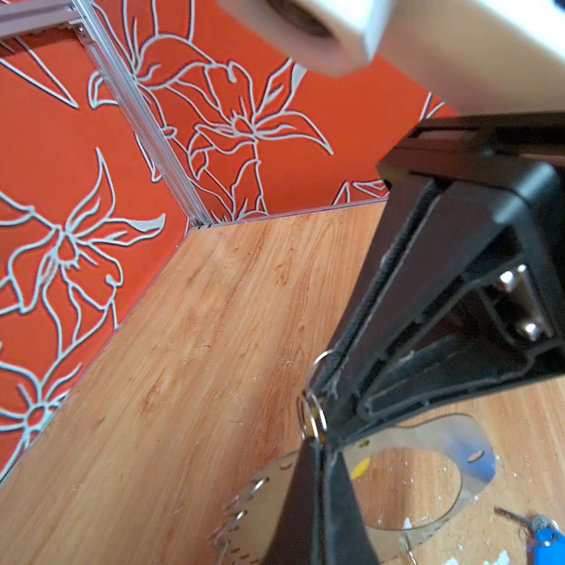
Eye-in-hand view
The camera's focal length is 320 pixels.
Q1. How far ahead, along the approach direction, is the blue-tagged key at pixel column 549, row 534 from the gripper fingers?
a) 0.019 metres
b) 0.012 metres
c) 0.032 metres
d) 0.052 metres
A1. d) 0.052 metres

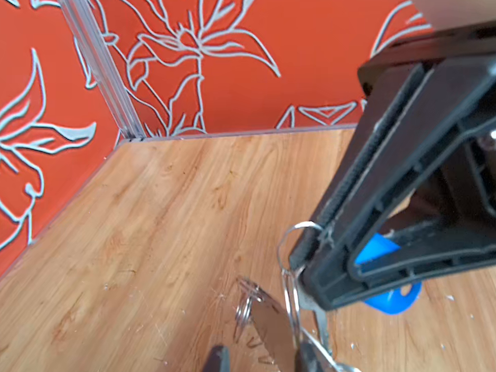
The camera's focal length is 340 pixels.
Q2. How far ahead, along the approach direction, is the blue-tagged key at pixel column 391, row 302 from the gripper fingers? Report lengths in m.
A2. 0.026 metres

